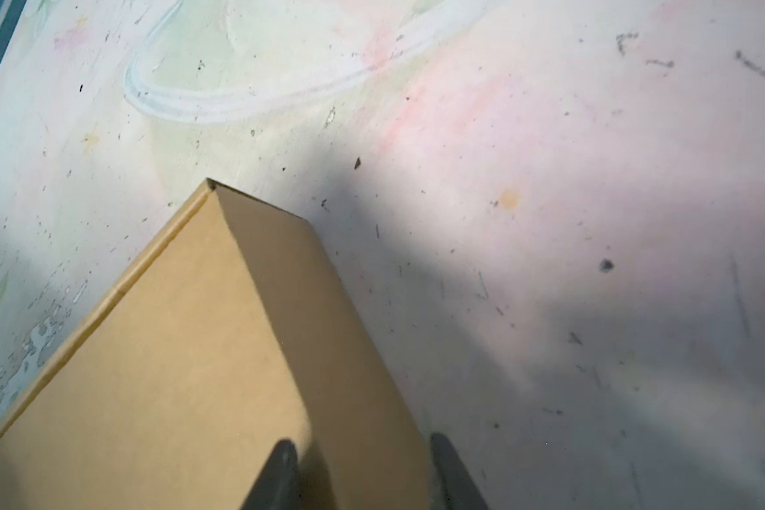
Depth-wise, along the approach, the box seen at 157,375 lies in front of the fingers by 1.3 in.
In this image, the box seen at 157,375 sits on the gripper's left.
